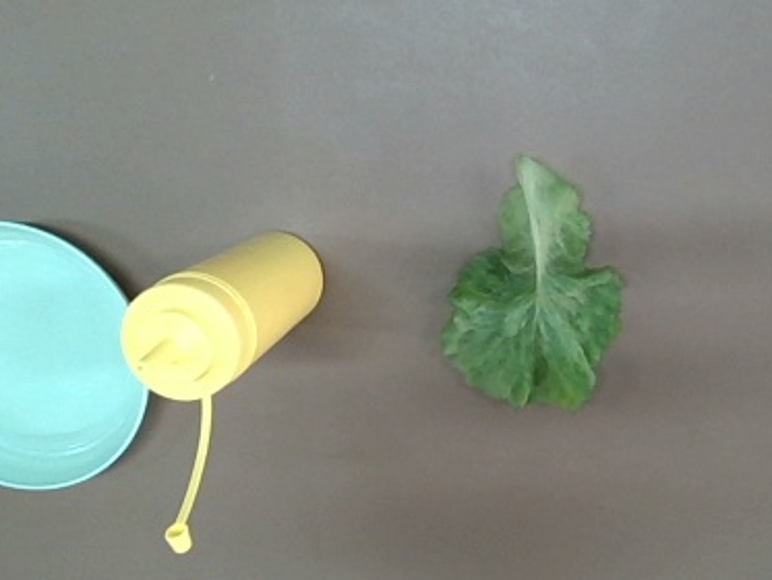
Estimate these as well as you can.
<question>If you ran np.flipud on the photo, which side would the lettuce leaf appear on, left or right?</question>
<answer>right</answer>
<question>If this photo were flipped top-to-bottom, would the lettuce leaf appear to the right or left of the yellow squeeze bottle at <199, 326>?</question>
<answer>right</answer>
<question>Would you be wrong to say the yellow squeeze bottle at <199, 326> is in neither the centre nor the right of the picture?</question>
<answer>no</answer>
